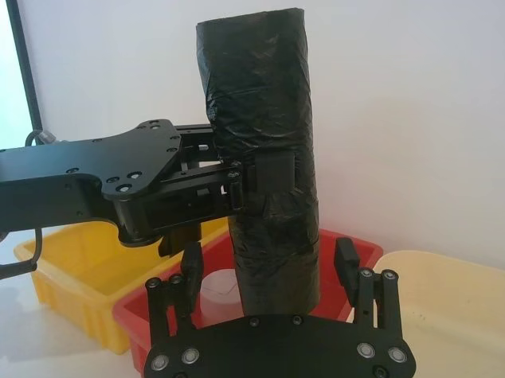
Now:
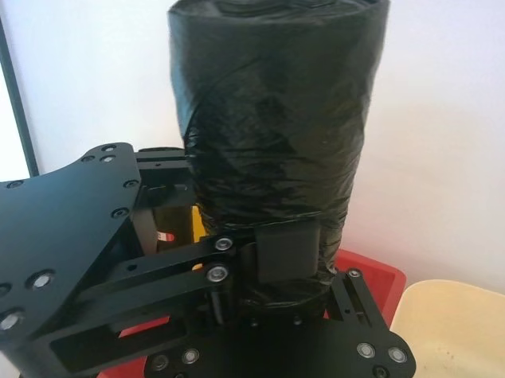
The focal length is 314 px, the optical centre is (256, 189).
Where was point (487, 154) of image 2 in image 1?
[438, 141]
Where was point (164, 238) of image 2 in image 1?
hidden
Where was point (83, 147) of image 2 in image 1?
hidden
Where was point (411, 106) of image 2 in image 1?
[374, 105]
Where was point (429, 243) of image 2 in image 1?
[400, 222]
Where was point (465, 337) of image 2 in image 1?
[433, 299]
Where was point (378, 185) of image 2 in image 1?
[353, 175]
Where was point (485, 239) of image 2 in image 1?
[444, 214]
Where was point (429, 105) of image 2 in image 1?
[388, 103]
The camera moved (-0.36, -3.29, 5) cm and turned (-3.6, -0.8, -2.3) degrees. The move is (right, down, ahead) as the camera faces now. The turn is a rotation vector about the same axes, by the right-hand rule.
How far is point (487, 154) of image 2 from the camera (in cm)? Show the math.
Match in image 1: (438, 141)
Lens distortion: small
Without the rotation = (438, 141) rotated by (3.6, 0.8, 2.3) degrees = (448, 128)
Parallax in x = 448 - 487 = -39 px
Pixels from centre = 448 - 256 = 192 px
Depth = (focal length × move right - pixels from centre × move ahead) / parallax = (314 × (-0.36) - 192 × 5) / (-39) = (-113.04 - 960) / (-39) = -1073.04 / (-39) = 27.5 cm
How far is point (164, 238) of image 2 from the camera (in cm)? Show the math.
Match in image 1: hidden, so can't triangulate
Depth by eye ≈ 35.2 cm
